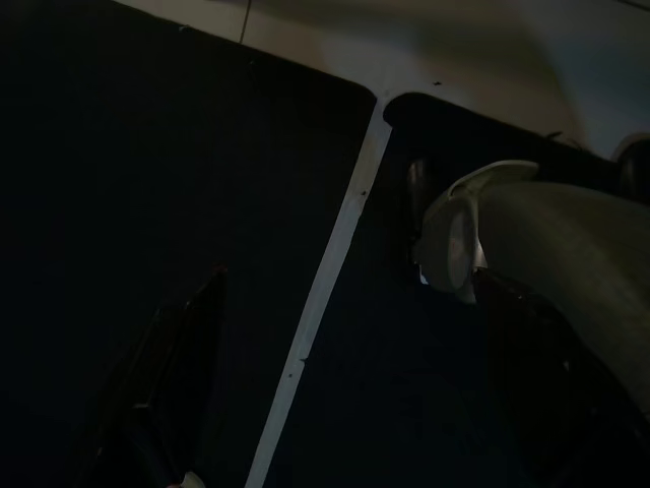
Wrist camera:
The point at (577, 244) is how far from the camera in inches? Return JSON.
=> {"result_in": 5.4}
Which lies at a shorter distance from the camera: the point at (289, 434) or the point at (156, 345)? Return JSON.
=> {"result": "point at (156, 345)"}
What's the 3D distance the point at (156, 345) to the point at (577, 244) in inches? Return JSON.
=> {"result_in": 5.2}
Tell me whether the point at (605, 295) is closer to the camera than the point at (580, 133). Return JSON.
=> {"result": true}
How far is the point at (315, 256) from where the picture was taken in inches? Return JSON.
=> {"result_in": 23.0}
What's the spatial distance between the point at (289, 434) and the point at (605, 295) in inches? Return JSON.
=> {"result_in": 23.7}
